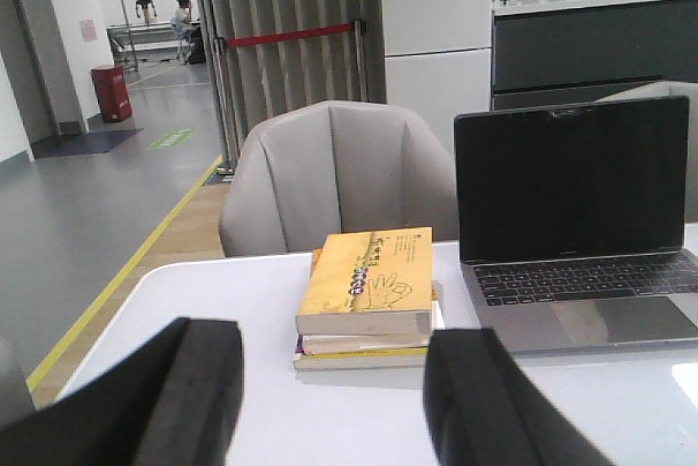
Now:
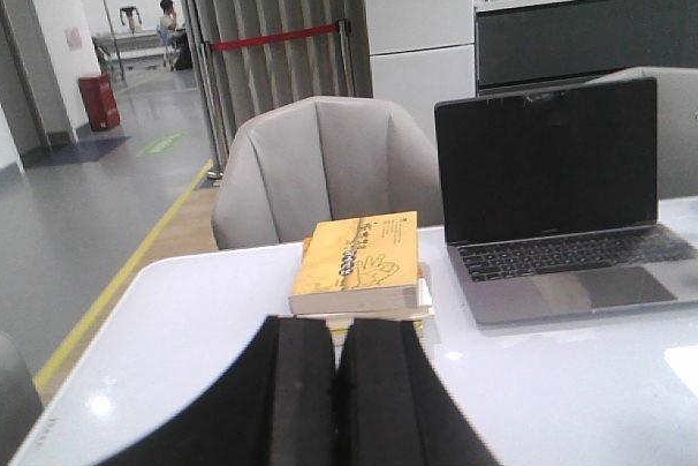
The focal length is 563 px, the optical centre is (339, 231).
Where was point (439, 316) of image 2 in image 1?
hidden
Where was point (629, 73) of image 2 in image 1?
[656, 88]
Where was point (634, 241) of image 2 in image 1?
[658, 268]
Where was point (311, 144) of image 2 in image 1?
[323, 150]
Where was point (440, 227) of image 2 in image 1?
[455, 243]
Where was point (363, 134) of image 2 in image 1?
[377, 141]
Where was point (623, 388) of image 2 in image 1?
[648, 432]
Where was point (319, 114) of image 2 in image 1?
[333, 119]
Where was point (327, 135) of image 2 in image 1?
[340, 141]
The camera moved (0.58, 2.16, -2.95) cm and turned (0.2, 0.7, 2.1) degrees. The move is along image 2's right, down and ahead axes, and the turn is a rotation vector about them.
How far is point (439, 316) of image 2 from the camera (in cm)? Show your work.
Match in image 1: hidden, so can't triangulate
Depth ≈ 67.6 cm
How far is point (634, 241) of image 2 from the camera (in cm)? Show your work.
Match in image 1: (658, 268)
Lens distortion: small
Without the rotation = (658, 268) rotated by (-0.2, -0.7, -2.1) degrees = (650, 258)
Disparity in y = 258 − 241 = 17 px
Pixels from centre = 258 − 231 = 27 px
Depth = (focal length × move down − pixels from centre × move ahead) ÷ disparity = (563 × 2.16 − 27 × (-2.95)) ÷ 17 = (1216.08 − (-79.65)) ÷ 17 = 1295.73 ÷ 17 = 76.2 cm
